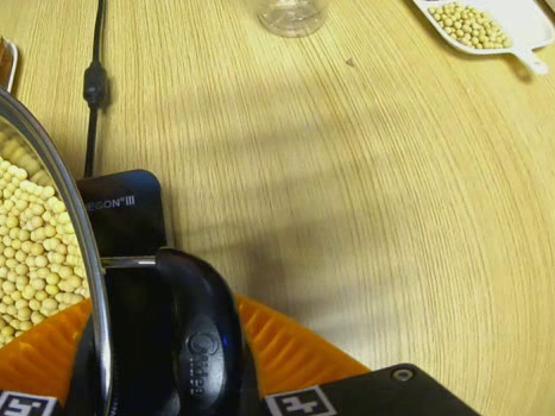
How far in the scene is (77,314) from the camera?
0.385 feet

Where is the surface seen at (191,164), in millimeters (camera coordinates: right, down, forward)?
(-64, -37, 279)

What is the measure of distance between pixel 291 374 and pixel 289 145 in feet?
0.70

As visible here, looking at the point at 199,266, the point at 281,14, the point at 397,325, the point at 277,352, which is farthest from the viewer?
the point at 281,14

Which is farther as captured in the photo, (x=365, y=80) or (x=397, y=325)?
(x=365, y=80)

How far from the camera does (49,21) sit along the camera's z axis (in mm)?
324

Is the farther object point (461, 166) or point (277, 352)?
point (461, 166)

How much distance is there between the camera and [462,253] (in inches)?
10.01

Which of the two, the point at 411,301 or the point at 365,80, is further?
the point at 365,80

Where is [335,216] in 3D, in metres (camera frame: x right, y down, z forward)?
(0.041, 0.008, 0.267)

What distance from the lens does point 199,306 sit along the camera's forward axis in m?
0.12

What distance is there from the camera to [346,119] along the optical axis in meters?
0.29

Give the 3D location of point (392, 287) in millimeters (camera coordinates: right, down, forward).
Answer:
(82, 63, 251)

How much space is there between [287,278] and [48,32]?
1.233ft

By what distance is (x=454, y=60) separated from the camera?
30.2 centimetres

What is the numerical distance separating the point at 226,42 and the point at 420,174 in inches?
8.39

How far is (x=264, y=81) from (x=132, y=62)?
0.13 meters

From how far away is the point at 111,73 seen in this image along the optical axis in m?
0.30

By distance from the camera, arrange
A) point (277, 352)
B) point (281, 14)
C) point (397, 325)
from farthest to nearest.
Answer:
point (281, 14), point (397, 325), point (277, 352)

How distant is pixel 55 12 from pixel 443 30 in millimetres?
426

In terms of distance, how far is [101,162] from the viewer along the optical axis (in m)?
0.28

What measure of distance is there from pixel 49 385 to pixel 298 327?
79mm

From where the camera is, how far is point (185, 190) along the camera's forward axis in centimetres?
27.4
